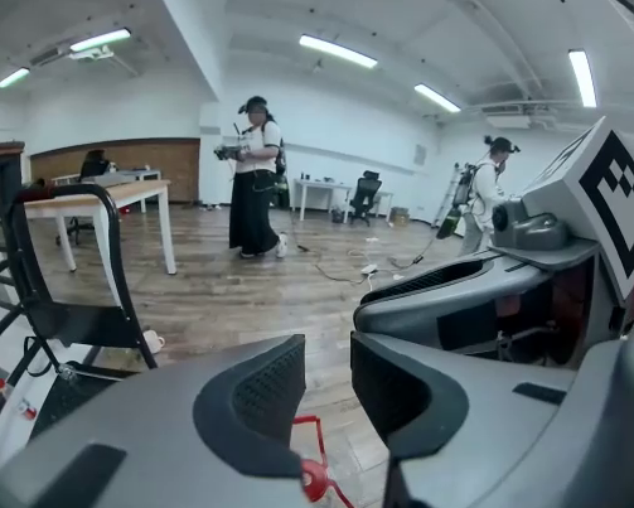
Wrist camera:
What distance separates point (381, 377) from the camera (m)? Maybe 0.08 meters.
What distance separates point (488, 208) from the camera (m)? Maybe 1.28 meters.
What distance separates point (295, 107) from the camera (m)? Maybe 3.31 meters.
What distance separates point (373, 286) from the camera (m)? Maybe 1.68 meters.
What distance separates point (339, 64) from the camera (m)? Maybe 2.74 meters.
